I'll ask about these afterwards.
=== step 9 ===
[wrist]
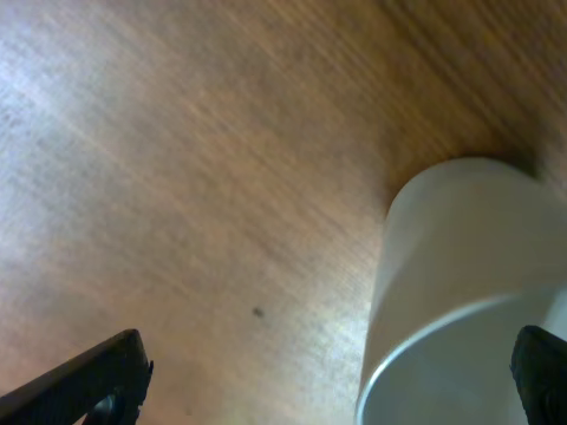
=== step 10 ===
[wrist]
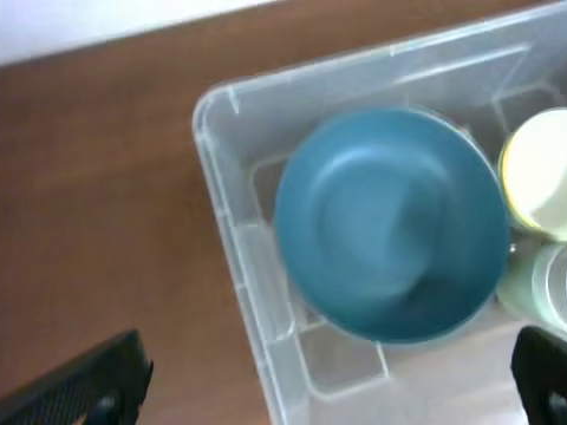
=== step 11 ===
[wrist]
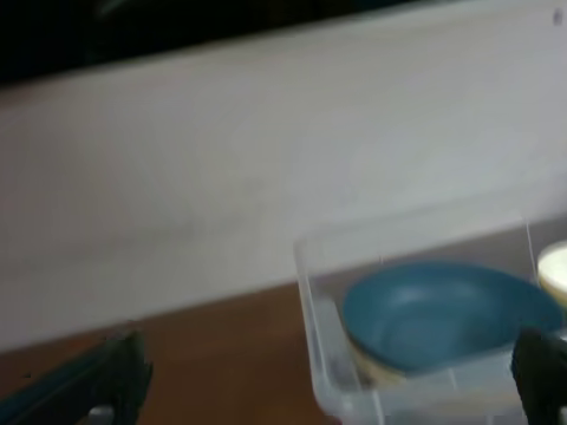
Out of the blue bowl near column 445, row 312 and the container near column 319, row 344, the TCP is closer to the container.
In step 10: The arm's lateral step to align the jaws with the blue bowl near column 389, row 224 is 2.1 in right.
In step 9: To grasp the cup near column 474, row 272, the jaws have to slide right.
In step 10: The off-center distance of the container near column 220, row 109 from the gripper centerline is 3.3 in left.
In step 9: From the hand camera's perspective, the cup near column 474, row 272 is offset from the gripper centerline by 1.2 in up.
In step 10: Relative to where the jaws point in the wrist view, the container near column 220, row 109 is 0.7 in up.
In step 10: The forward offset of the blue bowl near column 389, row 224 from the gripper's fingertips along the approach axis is 10.1 in.
